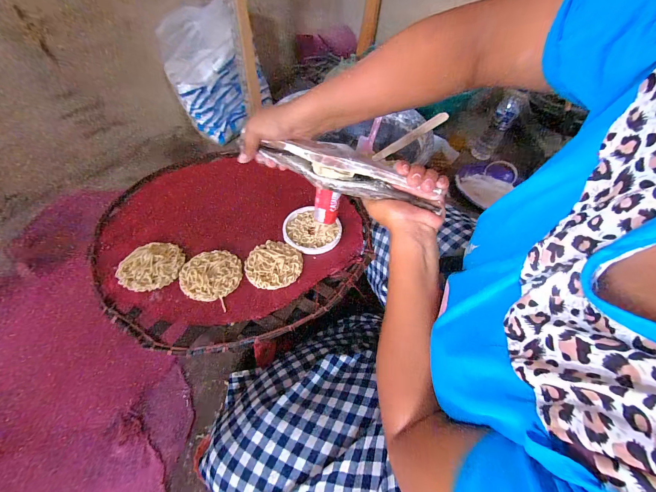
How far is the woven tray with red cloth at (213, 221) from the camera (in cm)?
41.2
